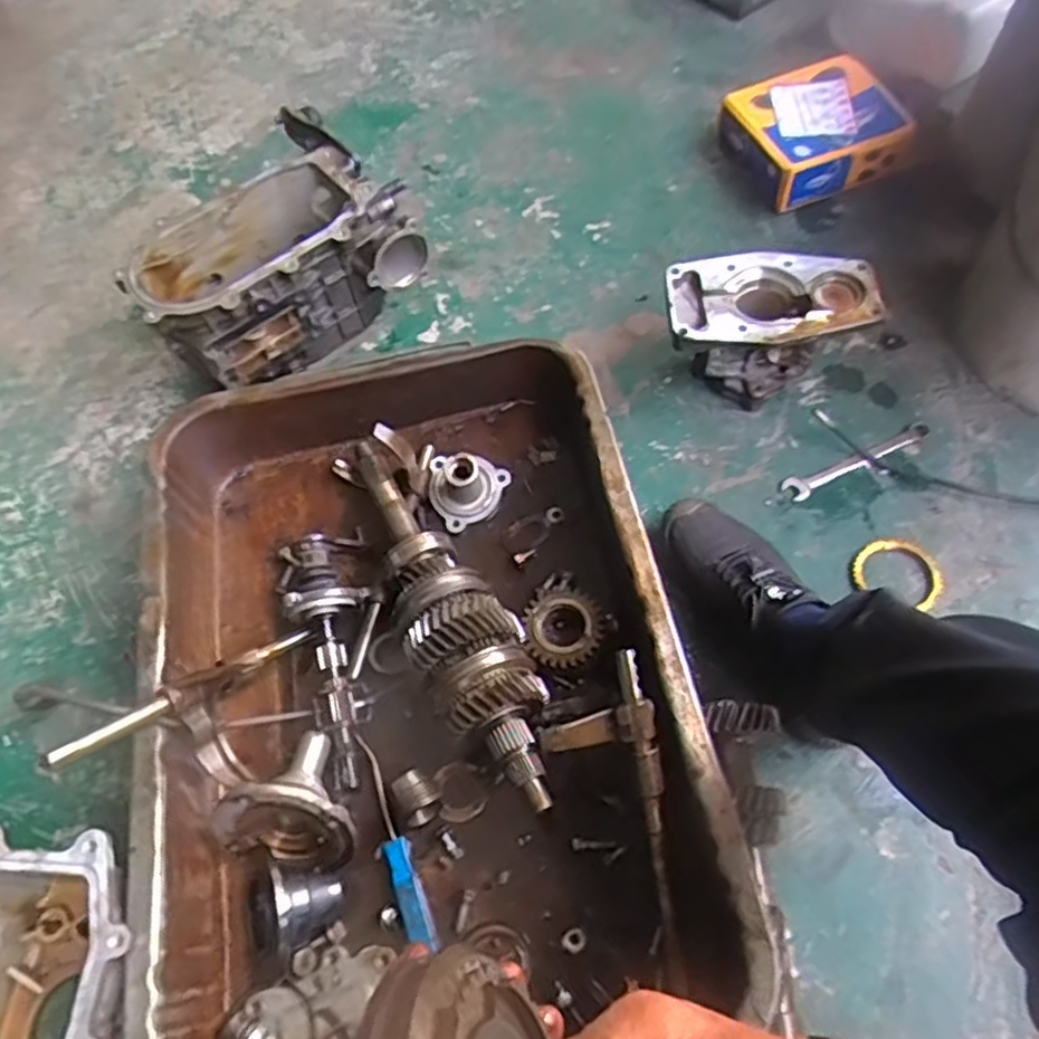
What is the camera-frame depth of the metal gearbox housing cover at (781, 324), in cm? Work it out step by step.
Opposite edges: (666, 318), (885, 318)
Physical size across the line of sight ~ 23.0 cm
Size in pixels = 885 - 666 = 219 px
Focal length ~ 780 px
Distance from the camera = focal length * physical size / size in pixels = 780 * 23.0 / 219 = 81.9 cm
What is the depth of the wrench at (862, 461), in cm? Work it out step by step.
Opposite edges: (781, 493), (929, 431)
Physical size across the line of sight ~ 16.9 cm
Size in pixels = sqrt((929 - 781)**2 + (493 - 431)**2) = 160 px
Distance from the camera = focal length * physical size / size in pixels = 780 * 16.9 / 160 = 82.4 cm
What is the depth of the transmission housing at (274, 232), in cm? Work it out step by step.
Opposite edges: (397, 180), (202, 376)
Physical size across the line of sight ~ 31.2 cm
Size in pixels = sqrt((397 - 202)**2 + (376 - 180)**2) = 276 px
Distance from the camera = focal length * physical size / size in pixels = 780 * 31.2 / 276 = 88.2 cm
